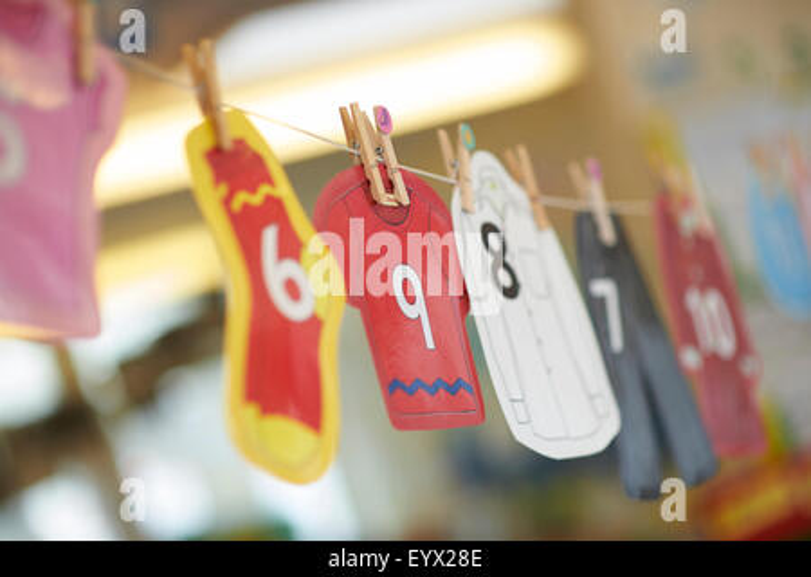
From the viewpoint of this photo, the red paper cutout at 382,314 is 40 inches away.
As for the white paper cutout at 530,321 and the hanging paper tag at 269,303, the farther away is the white paper cutout.
The wooden clothespin at 208,87 is at a depth of 36 inches.
